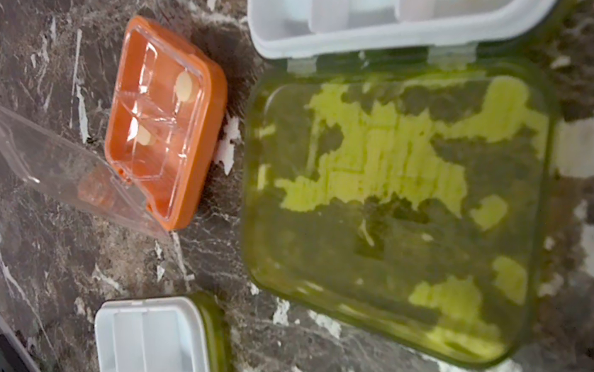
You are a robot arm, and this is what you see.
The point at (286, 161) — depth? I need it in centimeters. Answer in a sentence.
From the viewpoint of this photo, the point at (286, 161) is 17.0 centimeters away.
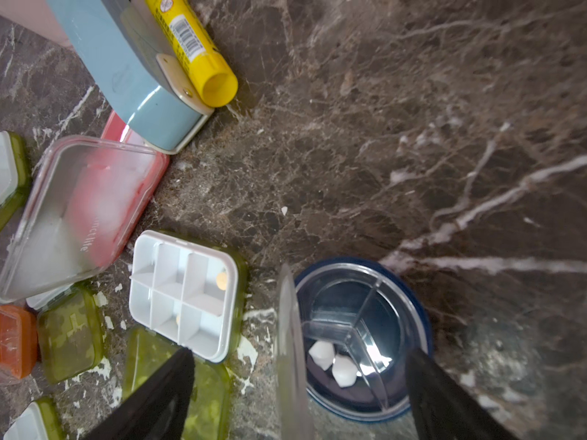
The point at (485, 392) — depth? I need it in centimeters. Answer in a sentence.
From the viewpoint of this photo, the point at (485, 392) is 11.0 centimeters away.
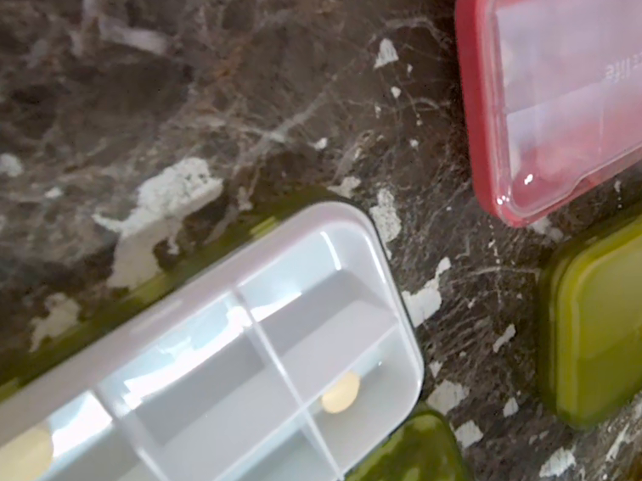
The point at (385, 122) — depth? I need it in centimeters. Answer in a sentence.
From the viewpoint of this photo, the point at (385, 122) is 14.6 centimeters away.
